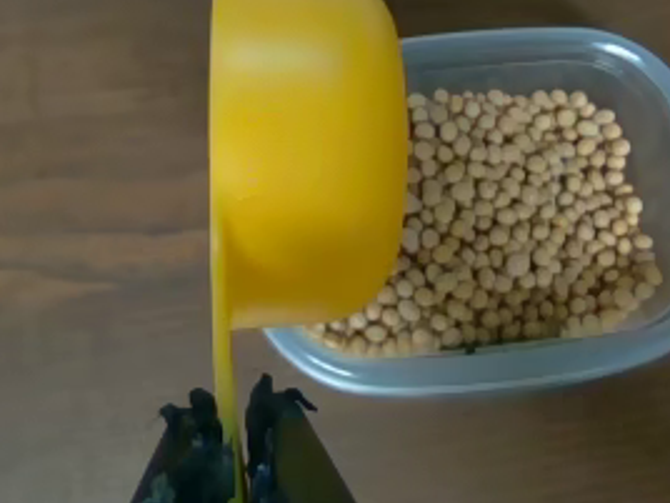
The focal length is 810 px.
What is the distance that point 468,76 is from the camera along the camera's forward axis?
1.002 ft

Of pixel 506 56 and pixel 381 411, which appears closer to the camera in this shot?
pixel 506 56

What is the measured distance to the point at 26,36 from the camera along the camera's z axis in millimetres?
349

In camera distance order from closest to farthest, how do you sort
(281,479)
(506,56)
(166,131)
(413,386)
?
1. (281,479)
2. (413,386)
3. (506,56)
4. (166,131)

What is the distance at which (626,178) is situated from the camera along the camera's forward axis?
0.319 meters

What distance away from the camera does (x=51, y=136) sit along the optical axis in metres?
0.341

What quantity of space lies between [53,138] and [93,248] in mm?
53

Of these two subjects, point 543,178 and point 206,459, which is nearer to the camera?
point 206,459

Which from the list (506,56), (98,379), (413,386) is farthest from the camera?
(98,379)

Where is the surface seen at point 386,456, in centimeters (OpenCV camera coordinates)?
(1.8, 7.9, 33.1)

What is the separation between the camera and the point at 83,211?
0.336 m

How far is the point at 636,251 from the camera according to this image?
0.313 m

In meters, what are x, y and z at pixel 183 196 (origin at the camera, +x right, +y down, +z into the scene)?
(-0.065, -0.024, 0.342)

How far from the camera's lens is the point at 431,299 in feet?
0.926

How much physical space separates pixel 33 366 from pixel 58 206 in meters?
0.068

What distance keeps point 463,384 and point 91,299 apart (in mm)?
154

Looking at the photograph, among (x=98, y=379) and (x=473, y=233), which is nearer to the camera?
(x=473, y=233)

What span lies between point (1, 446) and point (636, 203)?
25.8 cm

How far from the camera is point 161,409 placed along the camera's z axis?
12.73 inches

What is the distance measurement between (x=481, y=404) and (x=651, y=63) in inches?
5.62

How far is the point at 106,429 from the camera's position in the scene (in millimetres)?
319

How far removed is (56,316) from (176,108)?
0.103 m

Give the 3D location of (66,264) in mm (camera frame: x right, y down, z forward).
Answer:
(-113, 5, 330)
